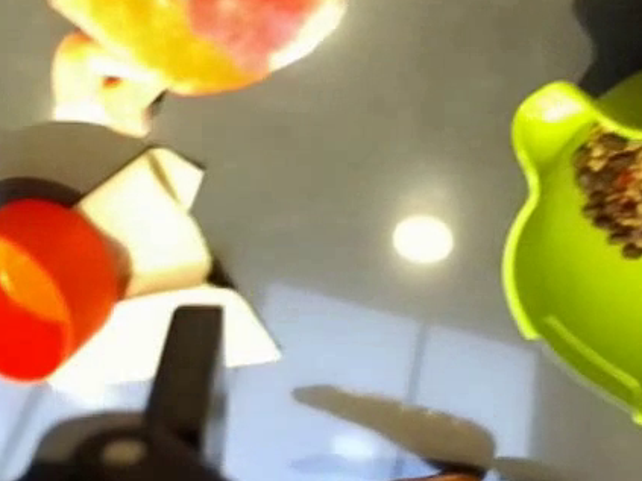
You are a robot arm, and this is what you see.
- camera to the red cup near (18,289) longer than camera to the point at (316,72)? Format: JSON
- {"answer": true}
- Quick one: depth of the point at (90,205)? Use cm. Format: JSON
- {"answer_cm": 56.7}
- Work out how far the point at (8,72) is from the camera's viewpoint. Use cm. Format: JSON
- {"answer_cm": 51.9}
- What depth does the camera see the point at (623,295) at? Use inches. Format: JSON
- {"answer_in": 19.2}
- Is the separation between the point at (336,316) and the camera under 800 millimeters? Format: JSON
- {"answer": true}
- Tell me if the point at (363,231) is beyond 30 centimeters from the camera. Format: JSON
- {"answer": true}
